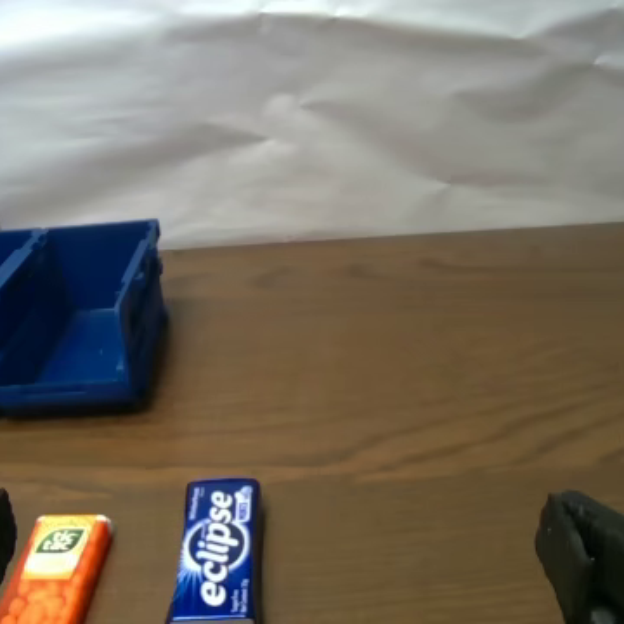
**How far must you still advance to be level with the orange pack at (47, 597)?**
Looks like 87 mm.

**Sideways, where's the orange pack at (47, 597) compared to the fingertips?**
I'd say 106 mm left.

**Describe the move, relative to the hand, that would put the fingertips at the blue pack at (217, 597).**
29 mm left, 145 mm down and 82 mm forward in the hand's frame.

